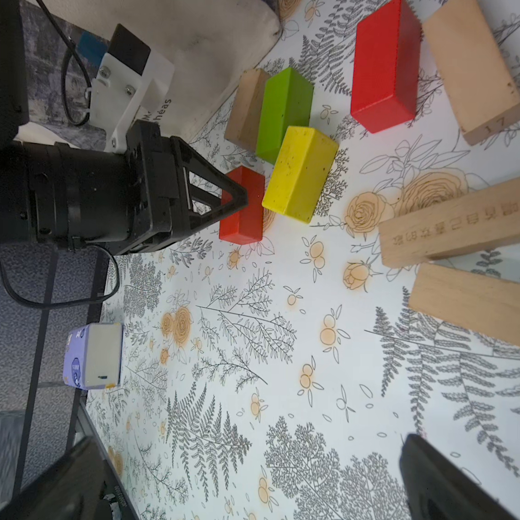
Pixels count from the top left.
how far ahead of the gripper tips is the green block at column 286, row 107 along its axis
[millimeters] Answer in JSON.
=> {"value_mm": 206}
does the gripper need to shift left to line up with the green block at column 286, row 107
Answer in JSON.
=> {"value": false}
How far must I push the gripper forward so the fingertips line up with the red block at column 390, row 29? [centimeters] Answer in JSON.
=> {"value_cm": 15.4}
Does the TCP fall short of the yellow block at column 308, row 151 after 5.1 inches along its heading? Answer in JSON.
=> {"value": true}
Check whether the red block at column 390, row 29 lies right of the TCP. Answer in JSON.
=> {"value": true}
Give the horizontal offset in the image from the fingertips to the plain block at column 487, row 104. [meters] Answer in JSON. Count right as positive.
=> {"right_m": 0.114}
